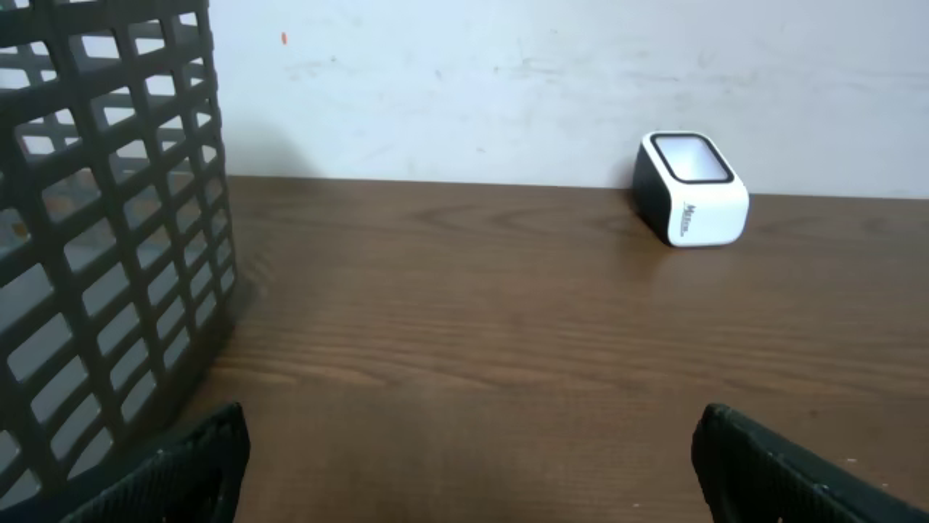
How far forward is the tall grey plastic basket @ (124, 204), measured from the fingertips along where the gripper points? In cm, please.

12.2 centimeters

How far to the side of the end effector does the tall grey plastic basket lie? In cm, please.

14.9 centimeters to the left

Homework: in the wrist camera image, how far above or below the gripper axis is the tall grey plastic basket? In cm, please.

0.5 centimeters up

